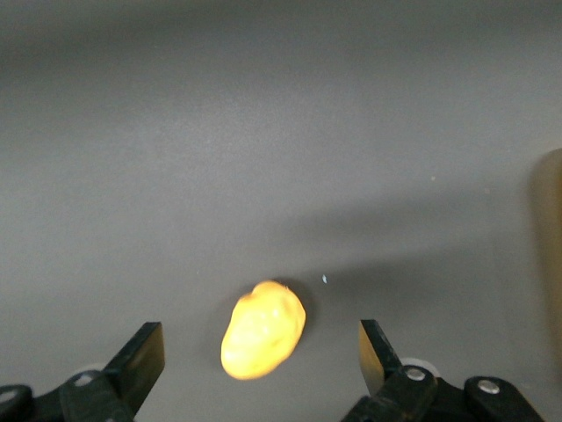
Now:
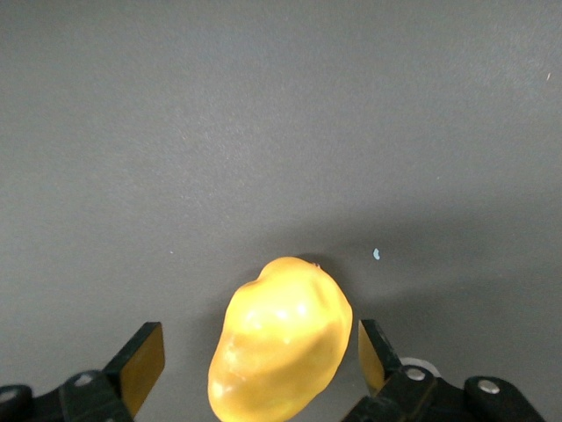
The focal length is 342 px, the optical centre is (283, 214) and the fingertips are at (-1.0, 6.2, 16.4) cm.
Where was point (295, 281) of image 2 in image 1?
[273, 297]
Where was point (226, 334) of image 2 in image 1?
[231, 329]
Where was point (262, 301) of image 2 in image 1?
[253, 310]
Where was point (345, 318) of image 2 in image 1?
[300, 321]
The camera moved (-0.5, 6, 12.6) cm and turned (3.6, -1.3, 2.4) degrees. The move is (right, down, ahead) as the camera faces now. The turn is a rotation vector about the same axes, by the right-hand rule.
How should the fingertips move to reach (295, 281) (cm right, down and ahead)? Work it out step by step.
Same point in image 1: (273, 297)
Lens distortion: small
Corrected for the turn = (273, 297) rotated by (-3.6, 1.3, -2.4) degrees = (285, 320)
Parallax in y = 320 - 281 = 39 px
Pixels from centre = 320 - 214 = 106 px
Depth = (focal length * move down - pixels from centre * move ahead) / parallax = (342 * 6 - 106 * 12.6) / 39 = (2052 - 1335.6) / 39 = 716.4 / 39 = 18.4 cm
Right of the camera = (x - centre x) * depth / focal length = (295 - 283) * 18.4 / 342 = 0.6 cm
Down from the camera = (y - centre y) * depth / focal length = (281 - 214) * 18.4 / 342 = 3.6 cm
From the fingertips = (right, down, depth) - fingertips = (0.6, 3.6, 18.4) - (-1.0, 6.2, 16.4) = (1.6, -2.6, 2.0) cm
Would the fingertips close on that exact spot? no
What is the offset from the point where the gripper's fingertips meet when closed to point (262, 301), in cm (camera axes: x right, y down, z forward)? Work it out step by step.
Same point in image 1: (253, 310)
Lens distortion: small
Corrected for the turn = (253, 310) rotated by (-3.6, 1.3, -2.4) degrees = (265, 334)
Parallax in y = 334 - 301 = 33 px
Pixels from centre = 334 - 214 = 120 px
Depth = (focal length * move down - pixels from centre * move ahead) / parallax = (342 * 6 - 120 * 12.6) / 33 = (2052 - 1512) / 33 = 540 / 33 = 16.4 cm
Right of the camera = (x - centre x) * depth / focal length = (262 - 283) * 16.4 / 342 = -1.0 cm
Down from the camera = (y - centre y) * depth / focal length = (301 - 214) * 16.4 / 342 = 4.2 cm
From the fingertips = (right, down, depth) - fingertips = (-1.0, 4.2, 16.4) - (-1.0, 6.2, 16.4) = (0.0, -2.0, 0.0) cm
Would the fingertips close on that exact spot? no
